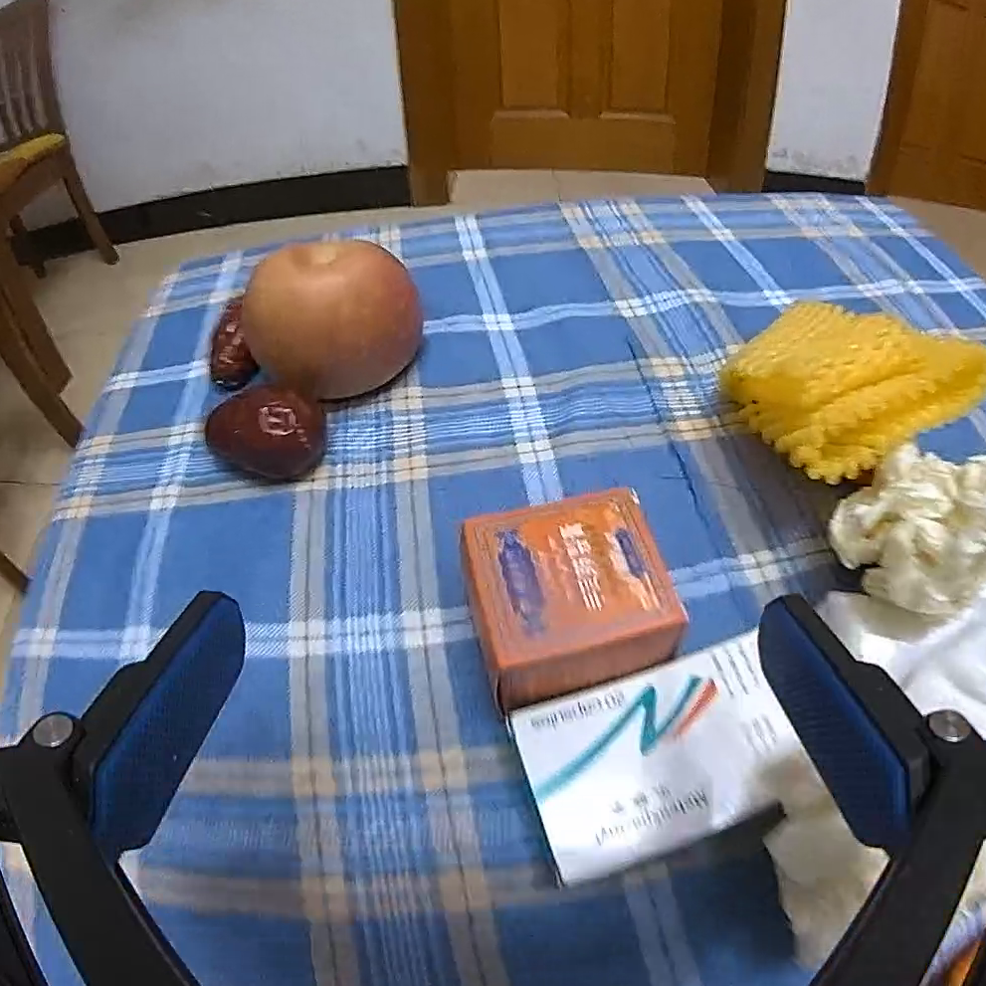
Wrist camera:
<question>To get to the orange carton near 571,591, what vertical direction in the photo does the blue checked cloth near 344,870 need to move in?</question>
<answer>Up.</answer>
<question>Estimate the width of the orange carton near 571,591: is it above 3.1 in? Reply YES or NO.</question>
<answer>NO.</answer>
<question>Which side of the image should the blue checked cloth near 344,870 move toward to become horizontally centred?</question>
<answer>Right.</answer>
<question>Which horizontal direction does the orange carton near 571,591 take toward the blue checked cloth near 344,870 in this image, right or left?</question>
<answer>Left.</answer>
